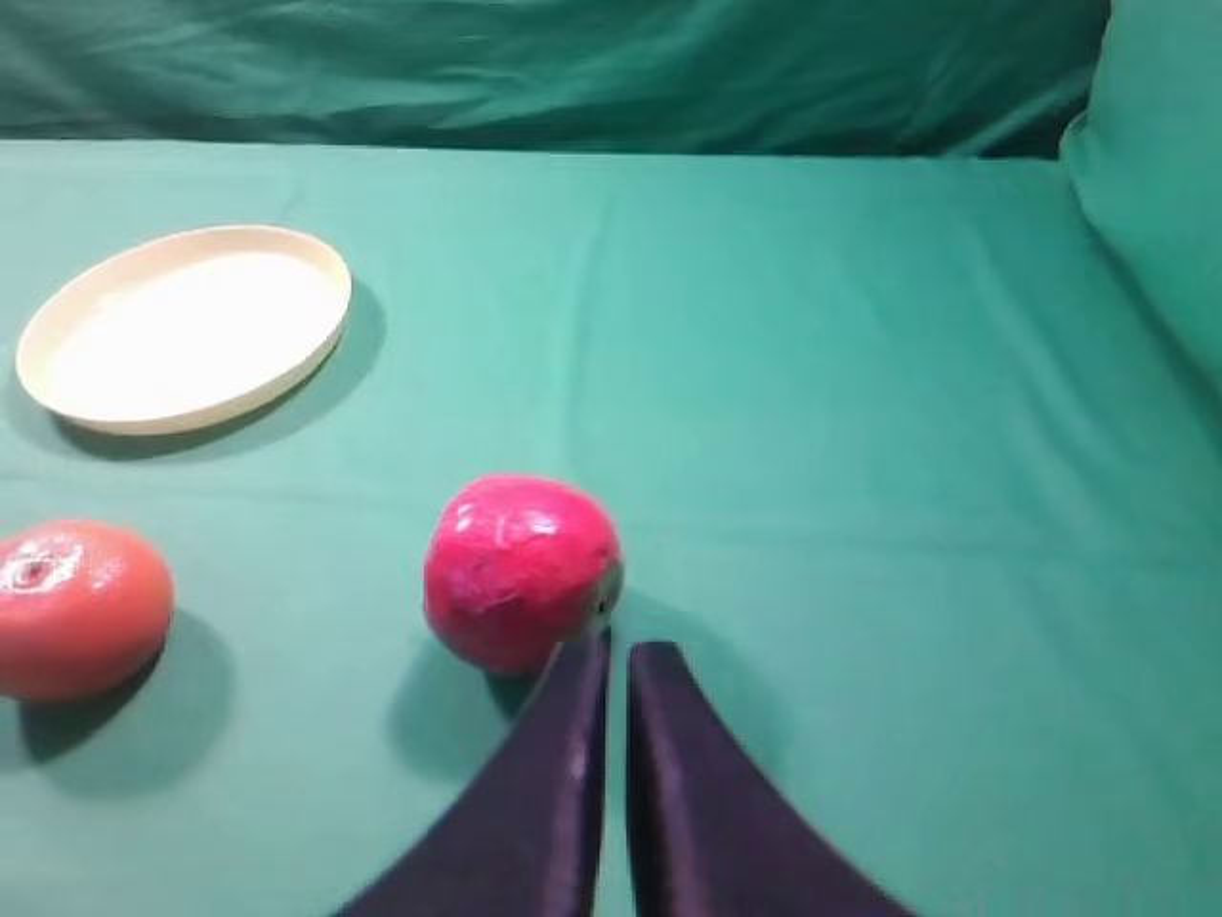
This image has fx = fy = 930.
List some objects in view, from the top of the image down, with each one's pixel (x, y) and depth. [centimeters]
beige plate: [209, 325]; 57.6 cm
red tomato: [516, 568]; 34.4 cm
red tomato: [84, 606]; 37.5 cm

